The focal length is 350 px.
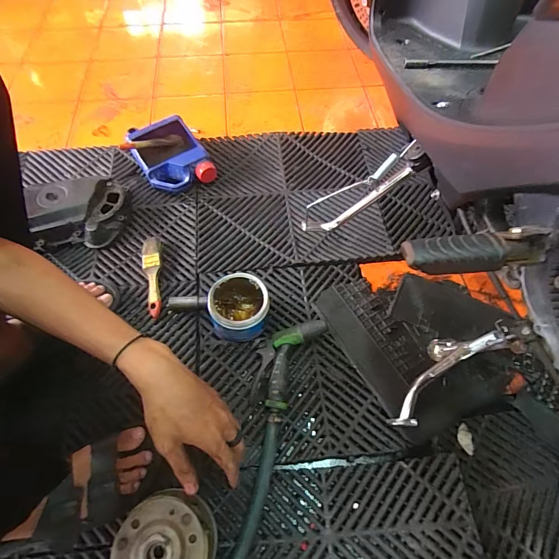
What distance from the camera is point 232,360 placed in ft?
2.00

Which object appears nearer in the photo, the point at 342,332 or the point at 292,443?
the point at 292,443

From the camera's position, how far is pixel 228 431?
0.40 meters

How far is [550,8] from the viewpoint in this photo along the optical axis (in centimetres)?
30.6

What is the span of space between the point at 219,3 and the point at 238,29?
169 millimetres

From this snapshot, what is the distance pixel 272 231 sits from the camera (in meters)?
0.75

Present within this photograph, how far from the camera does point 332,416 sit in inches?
22.26

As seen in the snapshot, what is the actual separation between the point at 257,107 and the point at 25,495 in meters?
0.94

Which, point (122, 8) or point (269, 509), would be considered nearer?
point (269, 509)

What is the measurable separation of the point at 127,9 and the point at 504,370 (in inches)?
70.76

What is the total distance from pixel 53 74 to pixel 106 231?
65.1 centimetres

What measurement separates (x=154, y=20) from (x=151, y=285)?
4.301 feet

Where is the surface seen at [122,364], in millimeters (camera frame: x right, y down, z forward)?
(-160, 87, 356)

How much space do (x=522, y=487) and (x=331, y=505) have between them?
0.29 m

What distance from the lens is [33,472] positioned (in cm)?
49.1

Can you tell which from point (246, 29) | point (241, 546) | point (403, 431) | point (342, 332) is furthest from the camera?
point (246, 29)

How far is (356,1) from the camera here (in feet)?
2.98

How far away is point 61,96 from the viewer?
97.5 cm

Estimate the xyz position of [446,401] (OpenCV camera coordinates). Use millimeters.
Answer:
(272, 199, 568)

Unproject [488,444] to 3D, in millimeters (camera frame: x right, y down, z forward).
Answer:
(329, 260, 550)

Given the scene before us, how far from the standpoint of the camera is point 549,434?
0.55m

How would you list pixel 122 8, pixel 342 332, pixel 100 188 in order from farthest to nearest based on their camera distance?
pixel 122 8
pixel 100 188
pixel 342 332

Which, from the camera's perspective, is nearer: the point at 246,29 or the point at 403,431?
the point at 403,431
